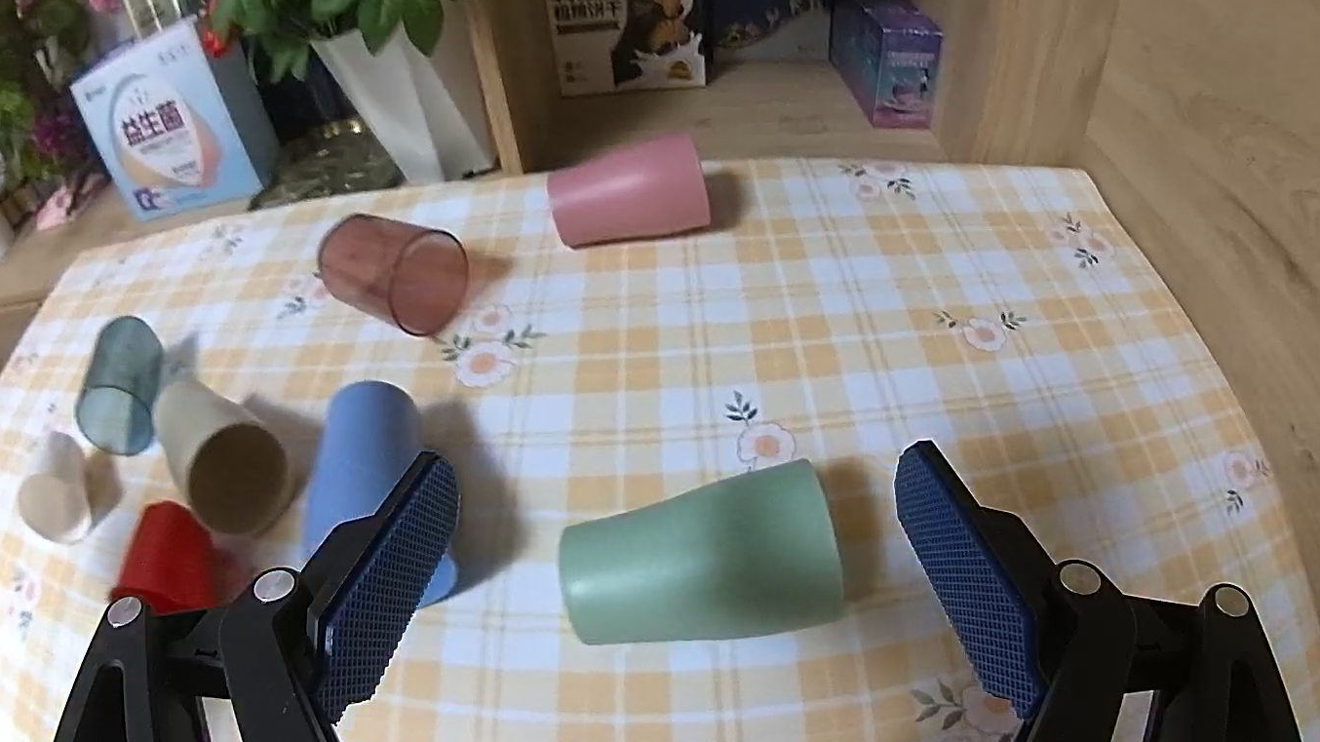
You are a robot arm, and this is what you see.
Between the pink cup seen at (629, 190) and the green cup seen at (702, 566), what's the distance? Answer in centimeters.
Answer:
~26.1 cm
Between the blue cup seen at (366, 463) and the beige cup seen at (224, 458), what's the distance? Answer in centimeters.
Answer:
~14.0 cm
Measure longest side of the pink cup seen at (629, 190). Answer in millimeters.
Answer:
~106 mm
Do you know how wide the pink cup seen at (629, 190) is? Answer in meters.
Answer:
~0.064 m
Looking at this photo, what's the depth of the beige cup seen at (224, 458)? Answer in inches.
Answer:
~11.0 in
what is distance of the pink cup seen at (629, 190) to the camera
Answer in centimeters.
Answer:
~39.7 cm
